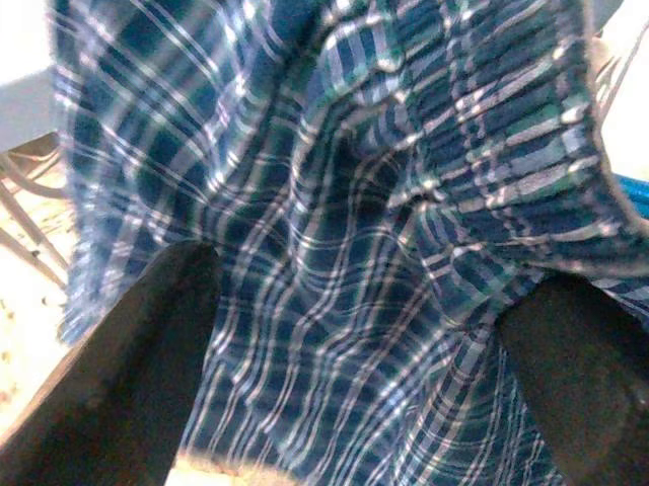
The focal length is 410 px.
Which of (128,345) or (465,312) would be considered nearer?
(128,345)

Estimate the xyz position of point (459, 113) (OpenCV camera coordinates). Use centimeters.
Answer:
(2.2, -2.2, 7.1)

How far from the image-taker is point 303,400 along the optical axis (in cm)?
12.3

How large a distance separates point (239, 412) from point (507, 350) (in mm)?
79

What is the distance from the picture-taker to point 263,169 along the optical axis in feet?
0.295

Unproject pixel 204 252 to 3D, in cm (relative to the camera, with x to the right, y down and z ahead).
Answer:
(-2.6, 0.2, 8.4)

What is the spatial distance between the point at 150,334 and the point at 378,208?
0.167ft

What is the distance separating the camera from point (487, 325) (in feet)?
0.282

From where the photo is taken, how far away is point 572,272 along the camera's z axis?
0.249 feet

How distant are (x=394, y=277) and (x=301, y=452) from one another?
5.9 cm

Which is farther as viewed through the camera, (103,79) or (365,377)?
(365,377)

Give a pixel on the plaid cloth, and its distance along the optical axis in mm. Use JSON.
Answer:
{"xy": [335, 252], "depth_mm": 99}

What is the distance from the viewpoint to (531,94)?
6.4 cm

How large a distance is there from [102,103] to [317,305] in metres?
0.071

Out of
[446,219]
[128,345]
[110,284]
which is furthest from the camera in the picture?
[110,284]

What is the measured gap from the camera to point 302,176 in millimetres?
87

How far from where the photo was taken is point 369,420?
13.0cm

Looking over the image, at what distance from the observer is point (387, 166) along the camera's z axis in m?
0.080
